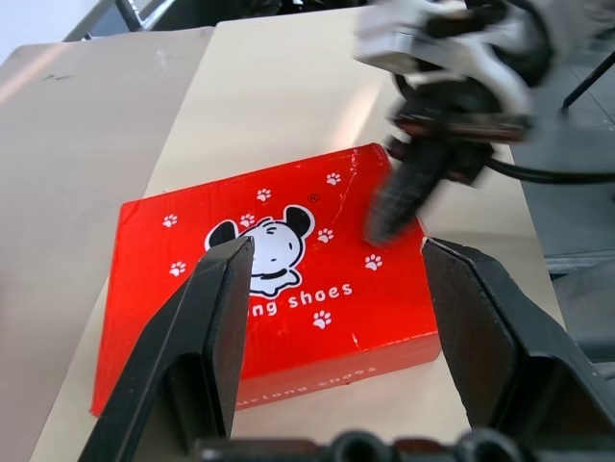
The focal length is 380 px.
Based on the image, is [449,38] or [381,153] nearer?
[449,38]

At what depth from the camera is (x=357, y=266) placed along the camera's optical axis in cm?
23.0

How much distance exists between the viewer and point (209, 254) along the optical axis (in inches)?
3.31

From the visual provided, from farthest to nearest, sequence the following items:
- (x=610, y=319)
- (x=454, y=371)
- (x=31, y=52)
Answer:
(x=31, y=52), (x=610, y=319), (x=454, y=371)

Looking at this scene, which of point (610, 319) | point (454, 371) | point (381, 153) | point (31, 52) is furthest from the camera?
point (31, 52)

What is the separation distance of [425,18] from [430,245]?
0.126 metres

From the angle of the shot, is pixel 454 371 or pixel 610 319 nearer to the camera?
pixel 454 371

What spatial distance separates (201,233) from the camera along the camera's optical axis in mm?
264

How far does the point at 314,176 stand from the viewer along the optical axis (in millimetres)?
279

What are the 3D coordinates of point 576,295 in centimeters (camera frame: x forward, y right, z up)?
(38.7, 28.0, -6.5)

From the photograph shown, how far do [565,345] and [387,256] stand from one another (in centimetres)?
16.8

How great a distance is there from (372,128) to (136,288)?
28.2cm

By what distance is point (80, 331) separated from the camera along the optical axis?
31.6 cm

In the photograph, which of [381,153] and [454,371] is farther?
[381,153]

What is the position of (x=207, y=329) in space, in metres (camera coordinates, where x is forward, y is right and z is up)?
(0.063, -0.017, -0.016)

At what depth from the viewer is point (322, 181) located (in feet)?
0.902

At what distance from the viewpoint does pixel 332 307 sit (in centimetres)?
21.7

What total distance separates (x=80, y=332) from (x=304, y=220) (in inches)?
8.57

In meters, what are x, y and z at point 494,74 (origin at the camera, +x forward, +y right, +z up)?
(0.181, 0.091, 0.076)

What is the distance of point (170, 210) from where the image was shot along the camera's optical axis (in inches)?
11.01

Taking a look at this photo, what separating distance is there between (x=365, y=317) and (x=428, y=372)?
8.5 centimetres

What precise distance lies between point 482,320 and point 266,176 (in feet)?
0.760

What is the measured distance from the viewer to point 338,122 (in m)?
0.417
